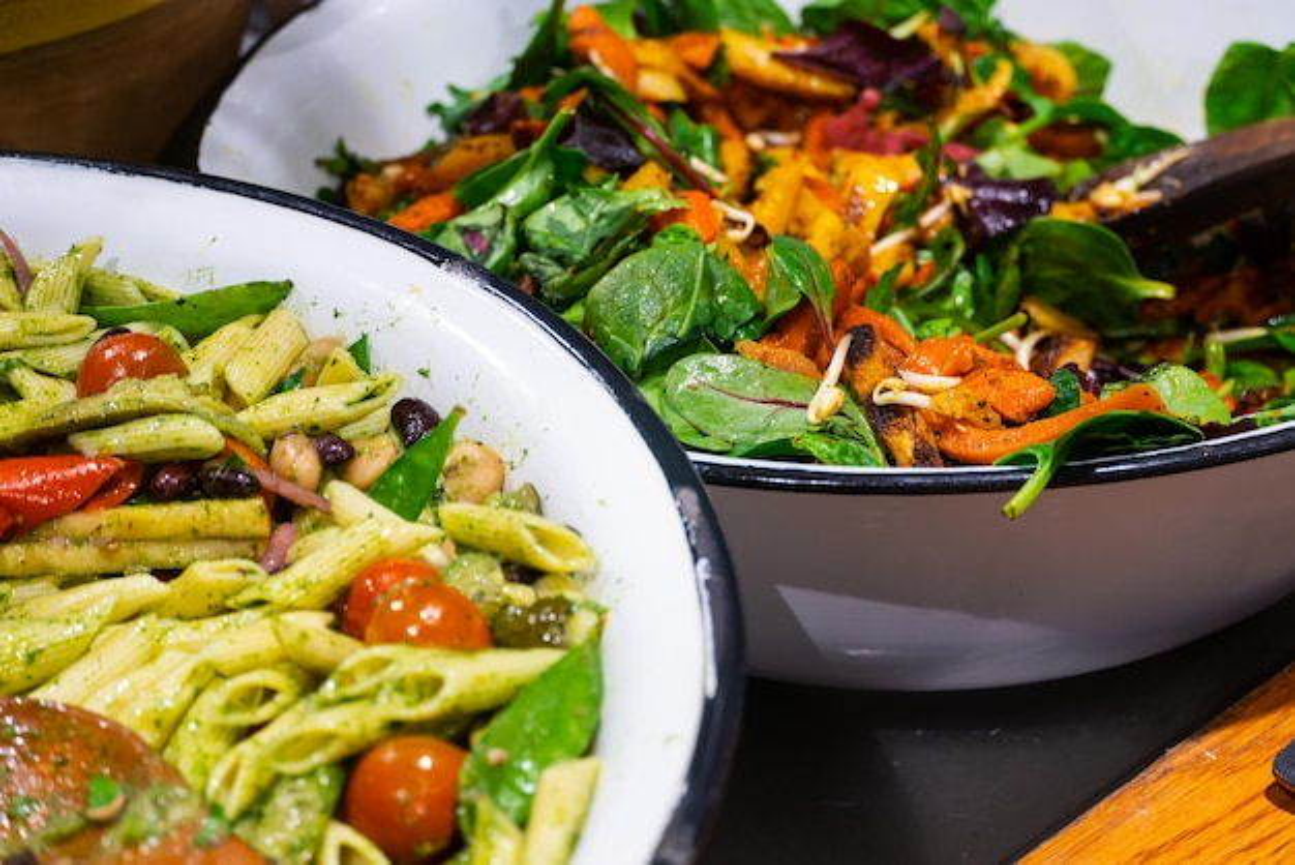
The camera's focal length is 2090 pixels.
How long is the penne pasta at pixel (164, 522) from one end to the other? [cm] 5 cm
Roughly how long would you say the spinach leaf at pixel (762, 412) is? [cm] 6 cm
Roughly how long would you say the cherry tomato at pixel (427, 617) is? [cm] 2 cm
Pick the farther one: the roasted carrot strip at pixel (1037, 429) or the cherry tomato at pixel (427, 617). the roasted carrot strip
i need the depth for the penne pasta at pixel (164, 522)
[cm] 46 cm
